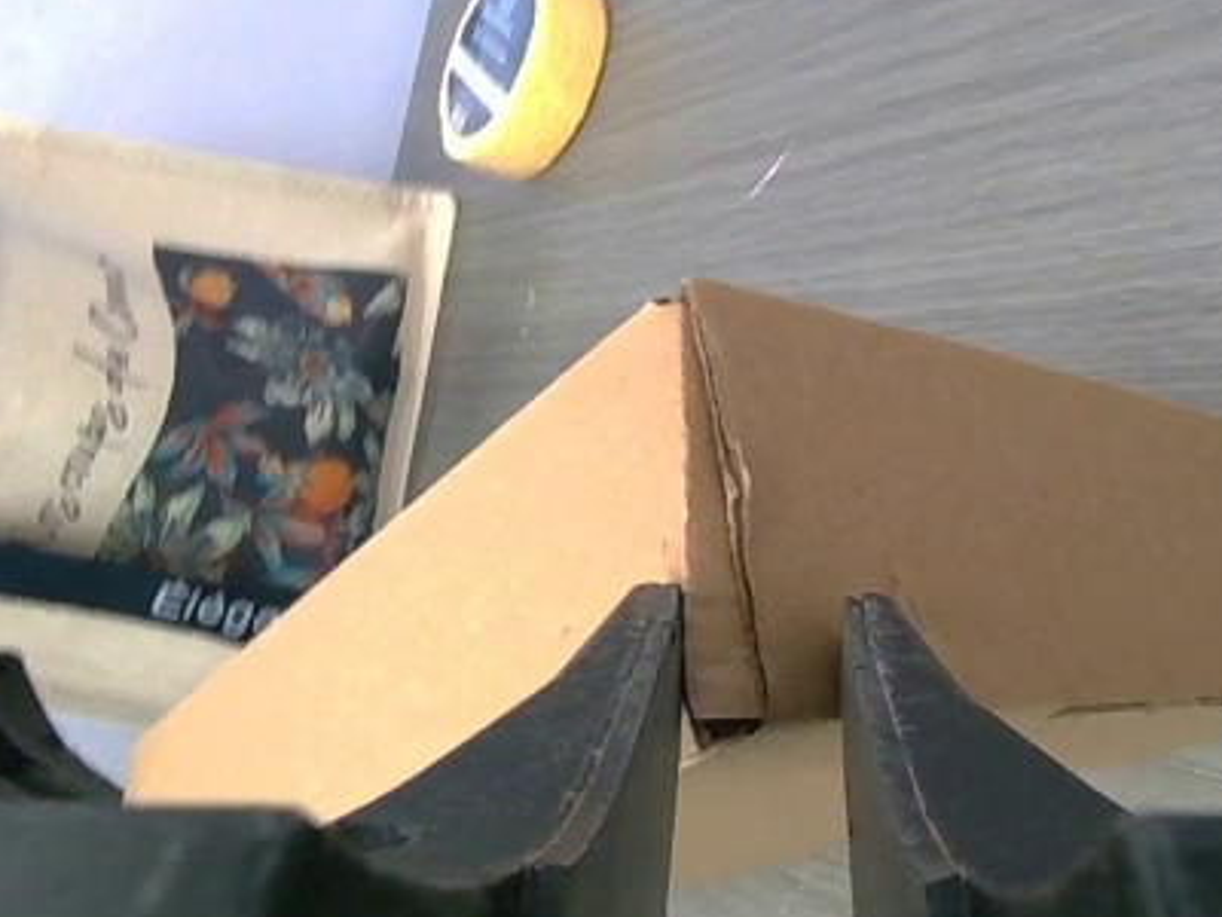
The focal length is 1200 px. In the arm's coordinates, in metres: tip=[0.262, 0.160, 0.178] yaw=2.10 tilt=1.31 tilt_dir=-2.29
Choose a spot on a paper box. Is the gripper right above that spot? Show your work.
Paper box: pixel (1116, 557)
Where the gripper would land: (1214, 682)
Gap right in the picture ~ 0.003 m
Gap up in the picture ~ 0.018 m
Picture right, in the arm's axes = (cos(yaw), sin(yaw)) = (cos(2.10), sin(2.10)) = (-0.505, 0.863)
Picture up, in the arm's axes = (-sin(yaw), cos(yaw)) = (-0.863, -0.505)
Move = gap right * picture right + gap up * picture up = 0.003 * (-0.505, 0.863) + 0.018 * (-0.863, -0.505) = (-0.017, -0.007) m
Target = tip + move = (0.262, 0.160) + (-0.017, -0.007) = (0.245, 0.153) m
Distance to move = sqrt((-0.017)**2 + (-0.007)**2) = 0.018 m
Lined up (within 0.02 m)? 0.018 < 0.02, so yes
